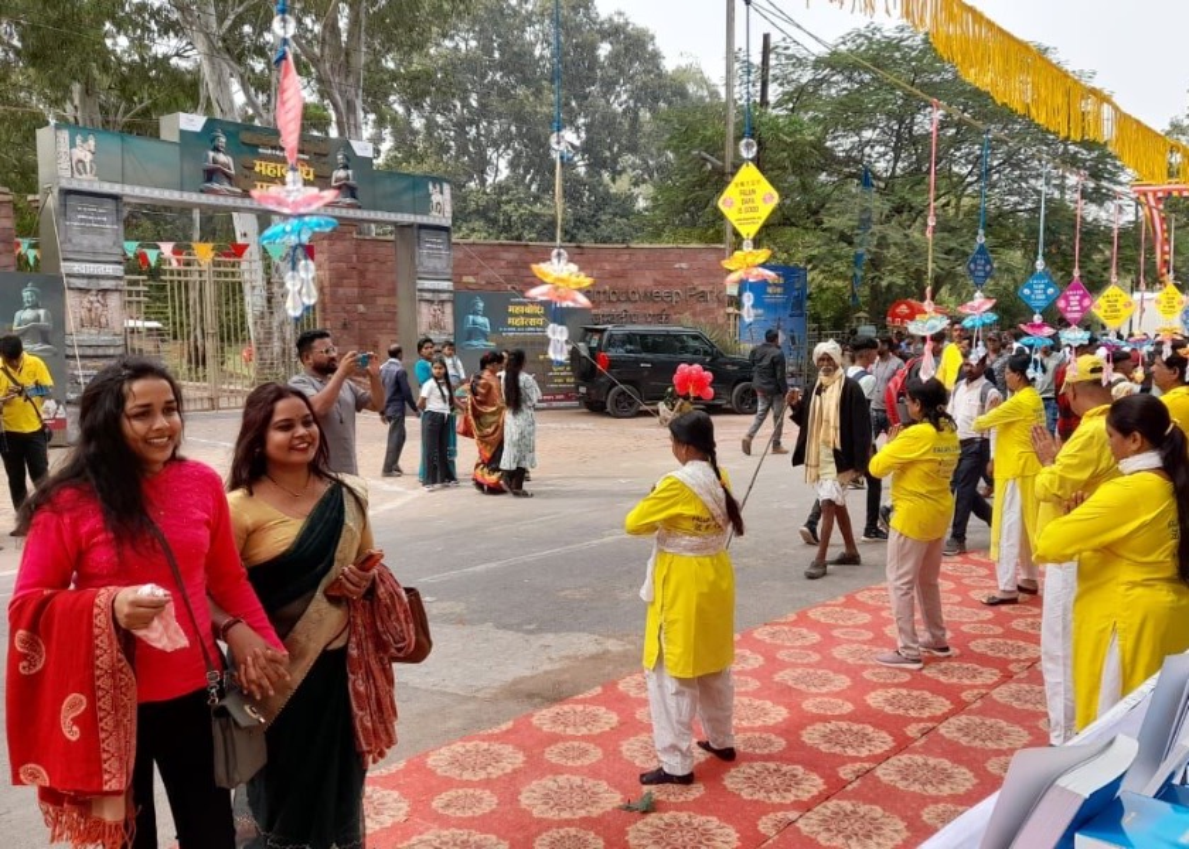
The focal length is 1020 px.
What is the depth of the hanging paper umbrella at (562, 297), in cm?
532.6
